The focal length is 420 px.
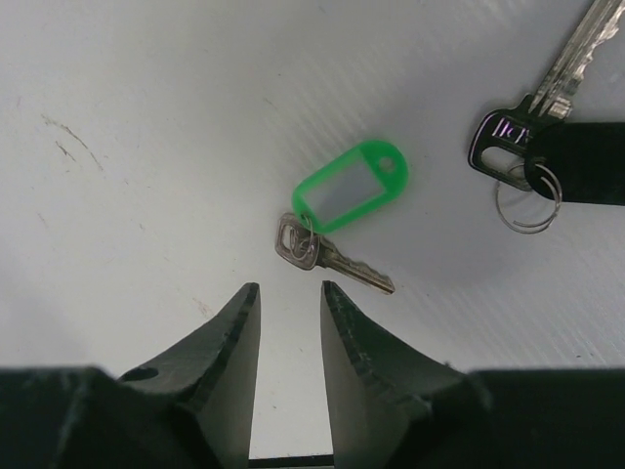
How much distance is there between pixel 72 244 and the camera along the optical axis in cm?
27.5

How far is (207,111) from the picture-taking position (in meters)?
0.17

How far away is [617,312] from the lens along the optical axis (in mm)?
131

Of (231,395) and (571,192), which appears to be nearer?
(231,395)

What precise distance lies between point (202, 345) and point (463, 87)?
0.318 feet

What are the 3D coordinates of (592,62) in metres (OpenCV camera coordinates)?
(0.067, -0.041, 0.104)

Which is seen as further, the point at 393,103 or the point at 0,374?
the point at 393,103

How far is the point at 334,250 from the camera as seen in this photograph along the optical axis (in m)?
0.17

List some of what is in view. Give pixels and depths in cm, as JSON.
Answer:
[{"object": "green-tagged key", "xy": [329, 258], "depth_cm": 17.3}, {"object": "black-tagged key", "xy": [553, 83], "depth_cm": 10.9}, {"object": "bench", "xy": [73, 99], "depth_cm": 20.1}]

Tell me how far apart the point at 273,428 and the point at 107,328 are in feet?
0.49

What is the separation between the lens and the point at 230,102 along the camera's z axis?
0.520 feet

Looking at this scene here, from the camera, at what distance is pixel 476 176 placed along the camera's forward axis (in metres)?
0.13

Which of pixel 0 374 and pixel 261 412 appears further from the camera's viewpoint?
pixel 261 412

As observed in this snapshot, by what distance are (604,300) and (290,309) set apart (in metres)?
0.12

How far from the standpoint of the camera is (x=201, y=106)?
0.544 feet

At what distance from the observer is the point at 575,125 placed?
0.11m

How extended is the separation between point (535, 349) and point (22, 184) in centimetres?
30.2

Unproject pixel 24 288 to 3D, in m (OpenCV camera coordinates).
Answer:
(-0.254, 0.048, 0.357)
